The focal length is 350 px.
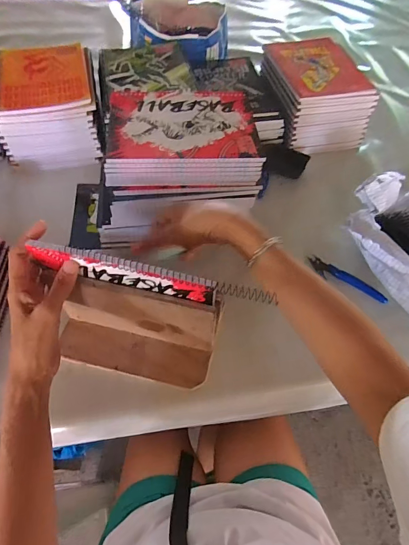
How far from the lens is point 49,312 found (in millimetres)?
333

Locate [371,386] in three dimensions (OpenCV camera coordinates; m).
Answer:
(0.147, 0.100, 0.306)

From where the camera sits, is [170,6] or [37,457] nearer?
[37,457]

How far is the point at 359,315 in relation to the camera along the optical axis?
0.31 m

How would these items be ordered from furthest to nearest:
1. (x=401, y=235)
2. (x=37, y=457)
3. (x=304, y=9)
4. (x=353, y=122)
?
(x=304, y=9), (x=353, y=122), (x=401, y=235), (x=37, y=457)

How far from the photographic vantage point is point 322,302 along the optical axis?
32.4cm

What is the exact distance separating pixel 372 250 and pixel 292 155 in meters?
0.26

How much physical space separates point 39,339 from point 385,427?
31.5cm

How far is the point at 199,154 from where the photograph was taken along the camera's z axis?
0.43m

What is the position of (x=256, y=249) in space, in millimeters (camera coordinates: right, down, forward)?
(53, -24, 355)

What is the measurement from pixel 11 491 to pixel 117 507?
0.29 m

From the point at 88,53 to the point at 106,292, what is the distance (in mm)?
496

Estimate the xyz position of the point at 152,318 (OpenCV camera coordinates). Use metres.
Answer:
(-0.062, 0.054, 0.410)

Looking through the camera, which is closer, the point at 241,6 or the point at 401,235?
the point at 401,235

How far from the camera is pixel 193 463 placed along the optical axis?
0.56 meters

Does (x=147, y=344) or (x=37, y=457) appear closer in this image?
(x=37, y=457)

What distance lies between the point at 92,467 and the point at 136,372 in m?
0.81

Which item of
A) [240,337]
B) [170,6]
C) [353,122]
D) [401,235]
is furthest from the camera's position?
[170,6]

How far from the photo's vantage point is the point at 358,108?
0.61 m

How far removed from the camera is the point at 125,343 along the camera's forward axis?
0.46 metres

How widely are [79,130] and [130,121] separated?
0.521ft

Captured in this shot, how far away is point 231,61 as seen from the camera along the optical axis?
0.70 meters

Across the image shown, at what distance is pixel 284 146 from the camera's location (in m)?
0.66
